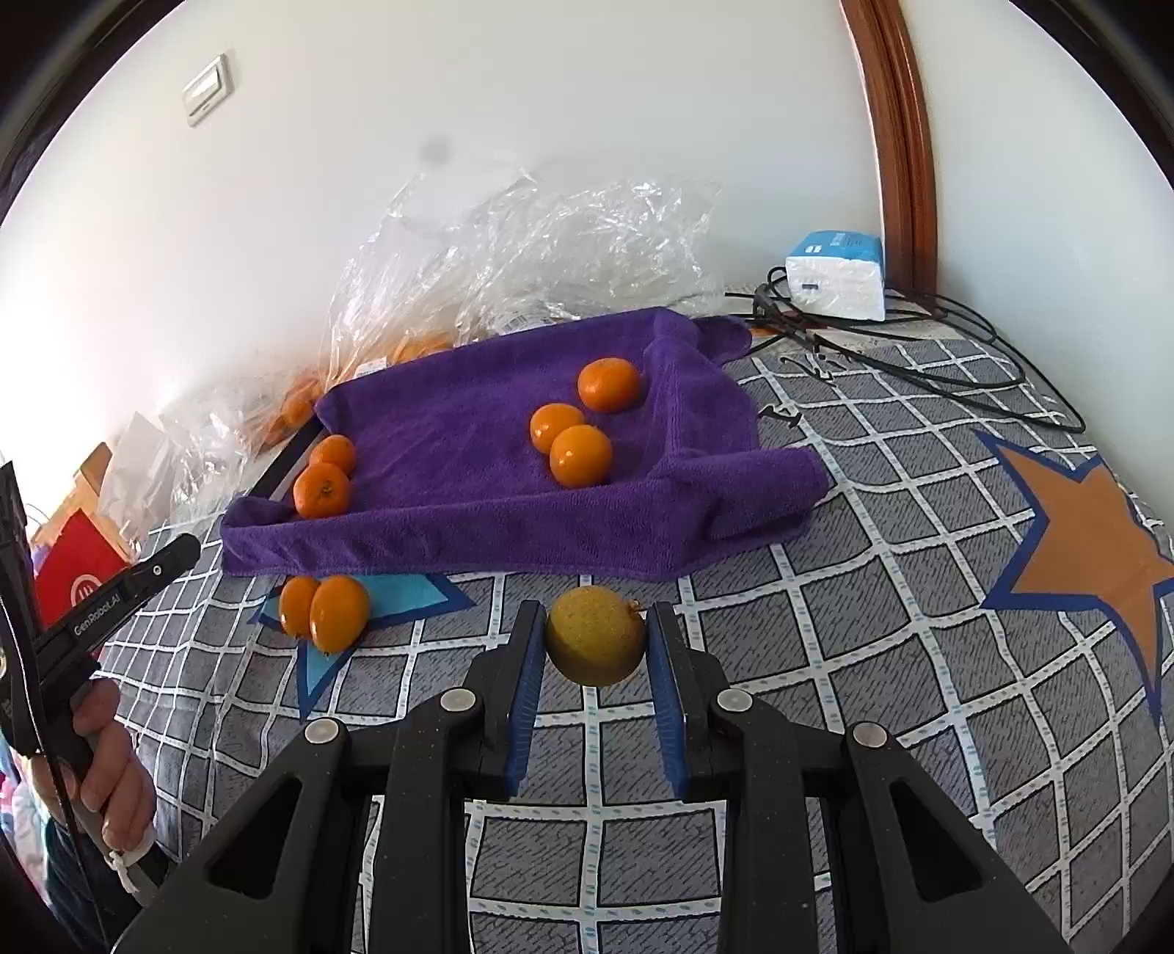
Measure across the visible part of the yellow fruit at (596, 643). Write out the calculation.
True size ≈ 2.6 cm
Edge pixels: (596, 585), (596, 687)
Size in pixels = 687 - 585 = 102 px
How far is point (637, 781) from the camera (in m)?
0.131
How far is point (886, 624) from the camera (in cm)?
13.9
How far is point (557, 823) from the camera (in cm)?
12.4
